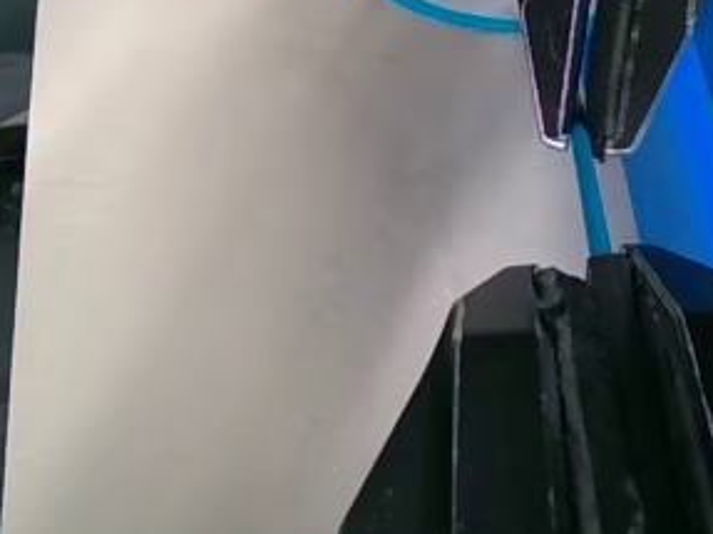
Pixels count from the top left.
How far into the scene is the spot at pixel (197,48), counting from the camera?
31.1 cm from the camera.

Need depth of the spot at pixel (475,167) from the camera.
28.2 cm.

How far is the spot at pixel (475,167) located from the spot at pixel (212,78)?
That's roughly 8.7 cm.

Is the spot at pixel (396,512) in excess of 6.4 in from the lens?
no

